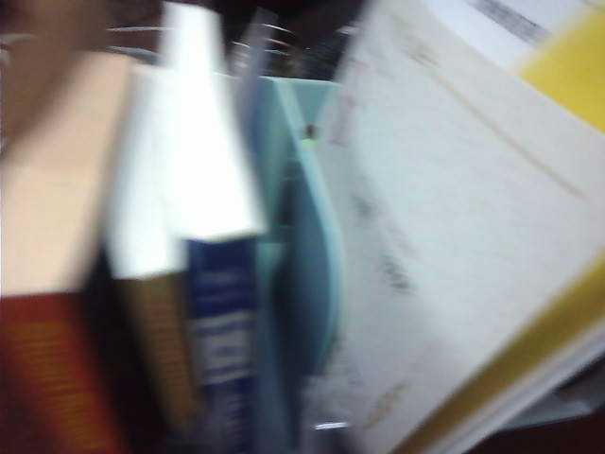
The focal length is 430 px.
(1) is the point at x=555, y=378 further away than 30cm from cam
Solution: nope
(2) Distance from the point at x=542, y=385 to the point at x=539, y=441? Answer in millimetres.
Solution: 228mm
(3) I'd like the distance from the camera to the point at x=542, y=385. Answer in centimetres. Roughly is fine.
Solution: 14cm
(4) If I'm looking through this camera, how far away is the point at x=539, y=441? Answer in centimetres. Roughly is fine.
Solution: 32cm
